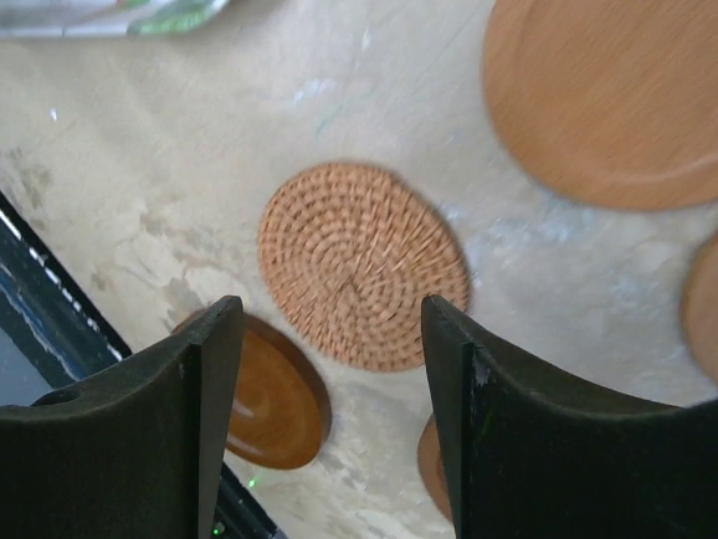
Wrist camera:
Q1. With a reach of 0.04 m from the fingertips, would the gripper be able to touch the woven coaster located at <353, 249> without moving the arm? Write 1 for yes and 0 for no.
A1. 0

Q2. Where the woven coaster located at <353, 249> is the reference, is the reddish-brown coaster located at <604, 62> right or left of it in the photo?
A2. right

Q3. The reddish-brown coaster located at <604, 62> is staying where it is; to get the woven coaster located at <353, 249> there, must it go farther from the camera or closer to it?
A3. closer

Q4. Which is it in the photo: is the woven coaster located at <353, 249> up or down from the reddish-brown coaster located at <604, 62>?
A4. down

